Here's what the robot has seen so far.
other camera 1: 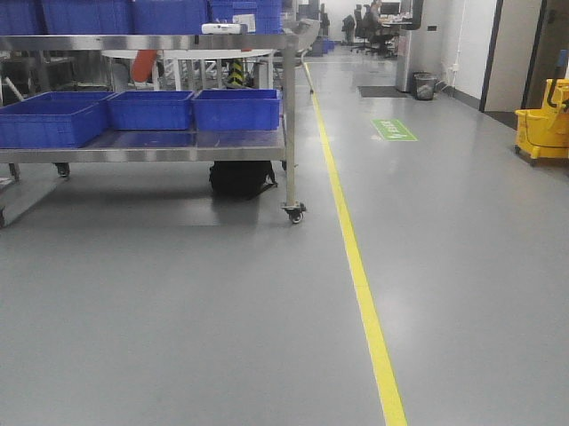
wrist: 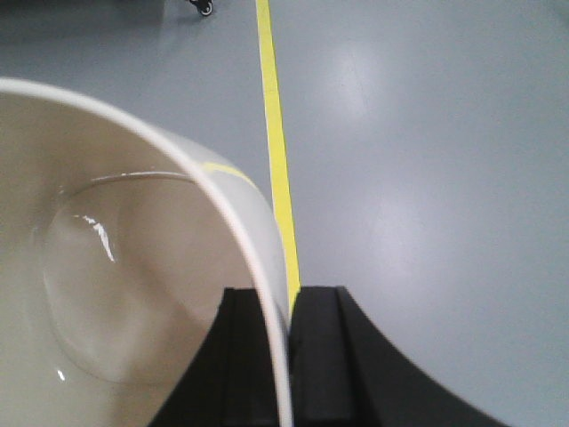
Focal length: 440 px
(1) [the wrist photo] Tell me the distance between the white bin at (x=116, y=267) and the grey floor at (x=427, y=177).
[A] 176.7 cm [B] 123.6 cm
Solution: B
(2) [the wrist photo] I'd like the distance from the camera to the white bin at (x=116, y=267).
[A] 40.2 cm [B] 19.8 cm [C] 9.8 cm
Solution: B
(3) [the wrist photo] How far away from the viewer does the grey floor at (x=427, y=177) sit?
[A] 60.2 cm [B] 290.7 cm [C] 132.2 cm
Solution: C
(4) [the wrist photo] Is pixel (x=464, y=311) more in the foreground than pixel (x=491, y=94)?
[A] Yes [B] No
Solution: A
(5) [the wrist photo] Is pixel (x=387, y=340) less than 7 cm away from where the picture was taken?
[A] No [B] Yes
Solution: A
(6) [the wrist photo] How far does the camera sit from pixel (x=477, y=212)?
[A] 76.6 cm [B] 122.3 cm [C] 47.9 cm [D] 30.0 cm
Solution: B
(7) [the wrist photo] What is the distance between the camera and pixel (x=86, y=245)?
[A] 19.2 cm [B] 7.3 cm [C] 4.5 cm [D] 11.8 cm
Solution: A
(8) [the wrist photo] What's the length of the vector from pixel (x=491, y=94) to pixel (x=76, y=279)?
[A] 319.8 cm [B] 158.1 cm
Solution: B
